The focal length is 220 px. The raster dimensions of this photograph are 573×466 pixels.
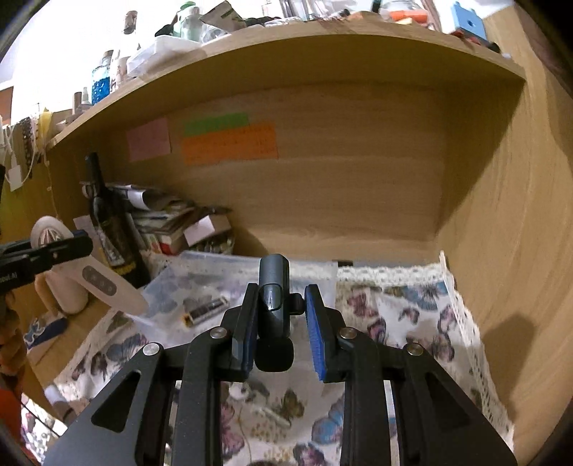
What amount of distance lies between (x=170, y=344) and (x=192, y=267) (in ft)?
0.545

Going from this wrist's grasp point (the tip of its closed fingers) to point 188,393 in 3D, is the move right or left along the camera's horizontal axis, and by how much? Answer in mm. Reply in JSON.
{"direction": "left", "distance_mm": 28}

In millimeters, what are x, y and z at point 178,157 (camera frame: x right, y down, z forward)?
(-223, -174, 422)

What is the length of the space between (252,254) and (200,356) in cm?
43.0

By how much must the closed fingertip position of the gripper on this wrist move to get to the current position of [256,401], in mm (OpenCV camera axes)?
(-28, 145, 65)

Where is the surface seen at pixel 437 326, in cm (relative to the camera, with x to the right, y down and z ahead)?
(23.1, 13.0, 24.6)

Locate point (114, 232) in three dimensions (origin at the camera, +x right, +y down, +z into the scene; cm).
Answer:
(-30.9, -0.9, 32.3)

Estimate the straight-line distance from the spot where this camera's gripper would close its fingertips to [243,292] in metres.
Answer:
0.250

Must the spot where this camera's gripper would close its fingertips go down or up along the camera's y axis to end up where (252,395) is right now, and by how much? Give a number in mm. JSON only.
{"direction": "down", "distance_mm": 142}

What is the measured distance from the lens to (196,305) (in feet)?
1.116

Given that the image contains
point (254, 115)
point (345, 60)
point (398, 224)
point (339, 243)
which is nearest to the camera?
point (345, 60)

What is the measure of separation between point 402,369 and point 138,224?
0.453 metres

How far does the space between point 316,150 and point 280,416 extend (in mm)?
393

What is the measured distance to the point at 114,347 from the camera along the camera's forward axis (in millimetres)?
243

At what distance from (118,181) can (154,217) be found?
267 millimetres

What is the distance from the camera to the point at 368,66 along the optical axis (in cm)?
18.9

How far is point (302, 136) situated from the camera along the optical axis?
1.163 ft

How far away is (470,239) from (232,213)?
1.459 ft

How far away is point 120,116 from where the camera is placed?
0.823ft

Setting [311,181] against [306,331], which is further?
[311,181]

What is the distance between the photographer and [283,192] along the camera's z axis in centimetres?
41.3

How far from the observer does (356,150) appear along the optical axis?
1.127 feet

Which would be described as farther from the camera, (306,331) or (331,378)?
(306,331)

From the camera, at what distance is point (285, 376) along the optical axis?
8.75 inches

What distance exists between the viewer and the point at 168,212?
391 millimetres

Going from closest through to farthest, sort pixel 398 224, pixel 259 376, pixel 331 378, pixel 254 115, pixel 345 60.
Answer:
pixel 331 378 < pixel 345 60 < pixel 259 376 < pixel 254 115 < pixel 398 224

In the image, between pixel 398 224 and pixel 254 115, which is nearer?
pixel 254 115
